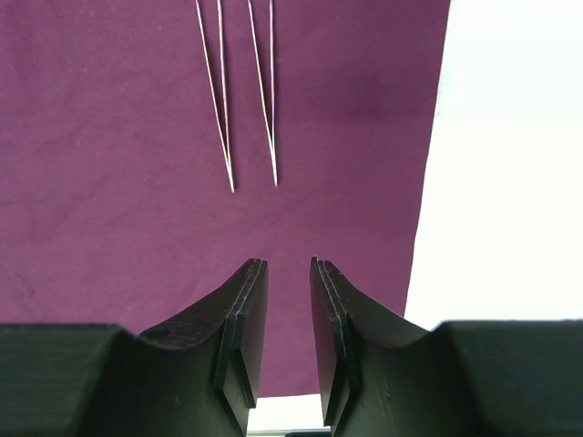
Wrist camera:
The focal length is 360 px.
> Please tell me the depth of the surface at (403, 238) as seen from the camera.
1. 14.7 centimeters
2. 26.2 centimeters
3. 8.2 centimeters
2
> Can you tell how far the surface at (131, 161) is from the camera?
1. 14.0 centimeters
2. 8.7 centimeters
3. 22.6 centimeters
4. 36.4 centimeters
3
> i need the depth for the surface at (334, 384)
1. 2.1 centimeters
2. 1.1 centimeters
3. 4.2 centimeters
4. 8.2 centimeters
4
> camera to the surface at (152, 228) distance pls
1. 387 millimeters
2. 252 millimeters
2
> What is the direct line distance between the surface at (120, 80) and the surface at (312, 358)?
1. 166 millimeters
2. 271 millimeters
2
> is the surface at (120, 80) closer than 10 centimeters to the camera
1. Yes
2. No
2
